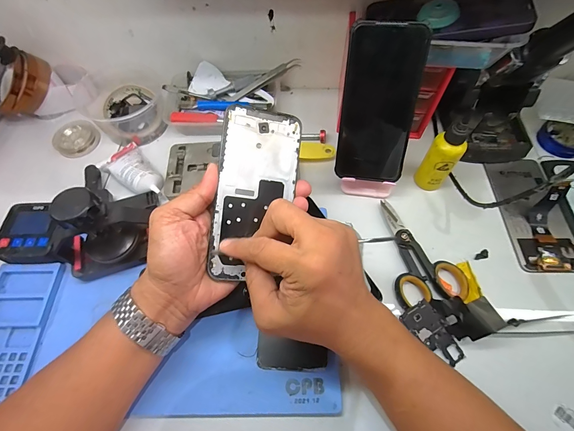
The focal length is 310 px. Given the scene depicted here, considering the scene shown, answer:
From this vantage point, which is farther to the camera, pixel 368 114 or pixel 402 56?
pixel 368 114

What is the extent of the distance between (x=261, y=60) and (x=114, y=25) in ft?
0.679

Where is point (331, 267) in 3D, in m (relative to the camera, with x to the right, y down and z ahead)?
(0.031, 0.036, 0.215)

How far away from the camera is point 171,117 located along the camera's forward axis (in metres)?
0.438

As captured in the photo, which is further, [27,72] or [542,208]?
[27,72]

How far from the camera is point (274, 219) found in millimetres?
242

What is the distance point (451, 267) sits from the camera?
13.66 inches

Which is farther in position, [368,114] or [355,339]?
[368,114]

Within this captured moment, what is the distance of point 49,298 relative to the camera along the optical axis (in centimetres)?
33.9

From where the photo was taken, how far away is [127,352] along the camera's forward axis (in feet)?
0.829

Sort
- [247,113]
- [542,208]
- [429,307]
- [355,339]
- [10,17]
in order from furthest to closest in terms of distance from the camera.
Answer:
[10,17]
[542,208]
[429,307]
[247,113]
[355,339]

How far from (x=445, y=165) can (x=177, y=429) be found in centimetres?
39.9

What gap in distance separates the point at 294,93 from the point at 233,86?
0.337 feet

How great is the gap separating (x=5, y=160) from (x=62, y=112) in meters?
0.109

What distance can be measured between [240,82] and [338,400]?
425 mm

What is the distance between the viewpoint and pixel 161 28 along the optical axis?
43.7cm

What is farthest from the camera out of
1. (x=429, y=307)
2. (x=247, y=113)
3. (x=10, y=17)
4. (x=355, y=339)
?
(x=10, y=17)

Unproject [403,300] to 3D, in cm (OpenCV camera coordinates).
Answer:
(12.5, 9.2, 33.3)

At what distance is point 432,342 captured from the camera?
0.312 m

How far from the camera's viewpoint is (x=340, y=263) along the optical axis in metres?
0.224

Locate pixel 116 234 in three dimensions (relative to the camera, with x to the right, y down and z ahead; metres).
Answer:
(-0.180, 0.021, 0.326)

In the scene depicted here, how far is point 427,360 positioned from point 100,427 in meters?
0.268

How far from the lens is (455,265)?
35.0 centimetres
